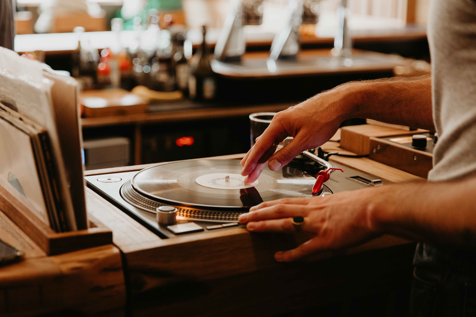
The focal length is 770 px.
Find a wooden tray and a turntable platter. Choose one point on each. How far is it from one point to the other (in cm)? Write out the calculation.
Wooden tray: at (112, 102), depth ≈ 241.3 cm
Turntable platter: at (215, 185), depth ≈ 131.8 cm
Offset across the image ≈ 41.7 cm
Depth offset = 241.3 - 131.8 = 109.5 cm
Total distance = √(offset across the image² + depth offset²) = √(41.7² + 109.5²) = 117.2 cm
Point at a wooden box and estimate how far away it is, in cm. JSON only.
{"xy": [364, 135], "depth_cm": 156.4}
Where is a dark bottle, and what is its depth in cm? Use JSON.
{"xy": [202, 74], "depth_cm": 265.7}
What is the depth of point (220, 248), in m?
1.15
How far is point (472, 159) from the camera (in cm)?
113.2
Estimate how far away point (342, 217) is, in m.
1.14
